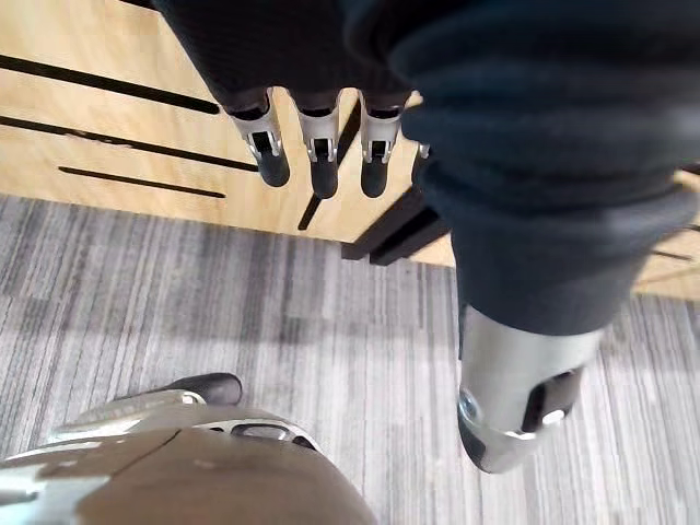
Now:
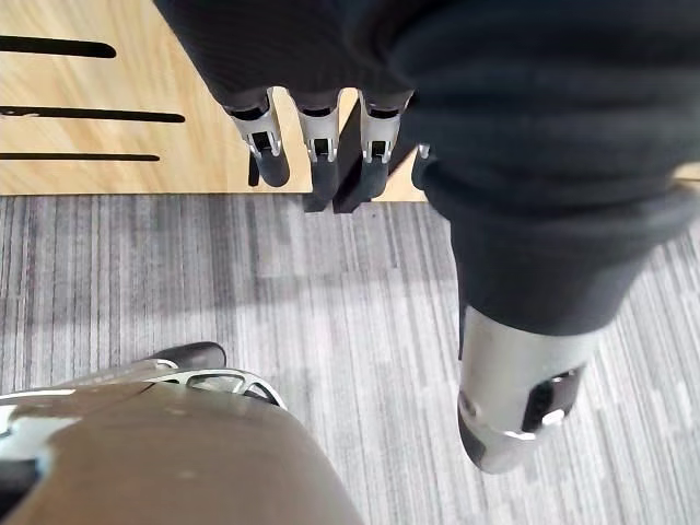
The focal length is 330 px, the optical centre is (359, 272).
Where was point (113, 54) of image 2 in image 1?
[216, 110]
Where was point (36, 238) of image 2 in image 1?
[90, 246]
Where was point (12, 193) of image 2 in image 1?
[79, 202]
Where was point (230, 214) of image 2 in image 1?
[271, 251]
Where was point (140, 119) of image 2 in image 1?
[219, 164]
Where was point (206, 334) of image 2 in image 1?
[226, 365]
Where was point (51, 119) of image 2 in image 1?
[141, 152]
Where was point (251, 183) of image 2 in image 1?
[300, 227]
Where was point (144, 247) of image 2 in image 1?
[187, 270]
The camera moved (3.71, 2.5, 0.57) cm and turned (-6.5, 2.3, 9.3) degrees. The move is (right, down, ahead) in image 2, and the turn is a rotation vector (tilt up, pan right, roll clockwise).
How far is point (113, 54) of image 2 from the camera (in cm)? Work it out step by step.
Match in image 1: (216, 110)
Lens distortion: small
Without the rotation = (216, 110) rotated by (6.5, -2.3, -9.3) degrees = (161, 86)
Disparity in x = 161 - 113 = 48 px
Pixels from centre = 161 - 359 = -198 px
Depth = (focal length * move right - pixels from centre * move ahead) / disparity = (330 * 3.71 - (-198) * 0.57) / 48 = (1224.3 - (-112.86)) / 48 = 1337.16 / 48 = 27.9 cm
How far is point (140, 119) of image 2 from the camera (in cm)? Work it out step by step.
Match in image 1: (219, 164)
Lens distortion: small
Without the rotation = (219, 164) rotated by (6.5, -2.3, -9.3) degrees = (177, 146)
Disparity in x = 177 - 140 = 37 px
Pixels from centre = 177 - 359 = -182 px
Depth = (focal length * move right - pixels from centre * move ahead) / disparity = (330 * 3.71 - (-182) * 0.57) / 37 = (1224.3 - (-103.74)) / 37 = 1328.04 / 37 = 35.9 cm
